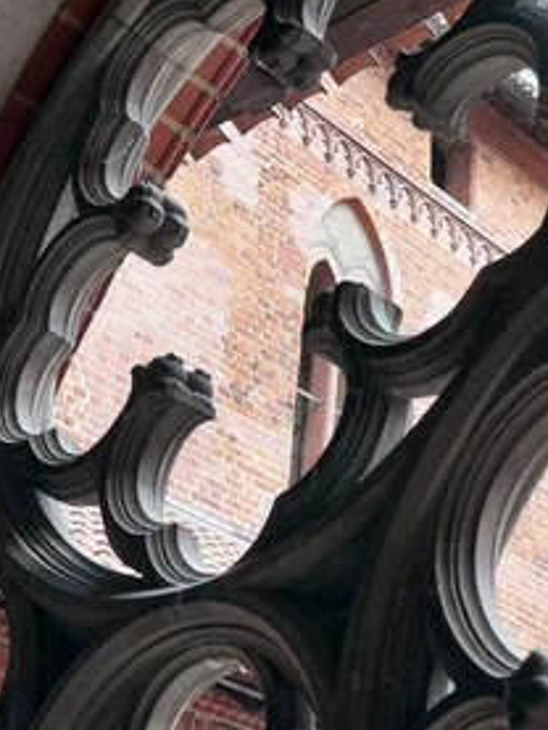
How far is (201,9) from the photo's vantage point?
4.25 metres

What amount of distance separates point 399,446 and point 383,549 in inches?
7.9

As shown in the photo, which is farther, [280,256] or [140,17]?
[280,256]

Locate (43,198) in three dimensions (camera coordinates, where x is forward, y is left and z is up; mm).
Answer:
(4355, 534, 384)

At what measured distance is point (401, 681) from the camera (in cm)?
311

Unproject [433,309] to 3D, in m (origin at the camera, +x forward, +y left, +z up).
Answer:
(12.15, -1.03, 0.36)

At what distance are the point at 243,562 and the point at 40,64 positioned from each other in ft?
4.99

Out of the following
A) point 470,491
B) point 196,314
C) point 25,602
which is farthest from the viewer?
point 196,314

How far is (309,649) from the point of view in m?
3.25

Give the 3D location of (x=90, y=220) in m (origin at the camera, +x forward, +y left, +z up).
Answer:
(4.21, 0.41, 0.32)

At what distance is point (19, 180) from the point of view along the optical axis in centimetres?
437

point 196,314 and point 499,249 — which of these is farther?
point 499,249

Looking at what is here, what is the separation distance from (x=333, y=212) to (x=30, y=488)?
7.86 meters

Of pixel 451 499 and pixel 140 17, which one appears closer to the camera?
pixel 451 499

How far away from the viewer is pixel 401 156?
41.2 ft

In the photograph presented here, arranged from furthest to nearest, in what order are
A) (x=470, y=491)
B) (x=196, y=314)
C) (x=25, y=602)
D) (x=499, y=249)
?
(x=499, y=249), (x=196, y=314), (x=25, y=602), (x=470, y=491)

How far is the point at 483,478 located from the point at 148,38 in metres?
1.62

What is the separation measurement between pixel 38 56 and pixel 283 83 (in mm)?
692

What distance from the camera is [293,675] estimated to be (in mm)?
3311

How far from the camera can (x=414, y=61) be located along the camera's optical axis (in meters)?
3.68

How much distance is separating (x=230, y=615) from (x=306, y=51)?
4.20ft

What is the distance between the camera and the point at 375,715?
3081 millimetres

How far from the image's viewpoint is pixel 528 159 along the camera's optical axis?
46.2 feet
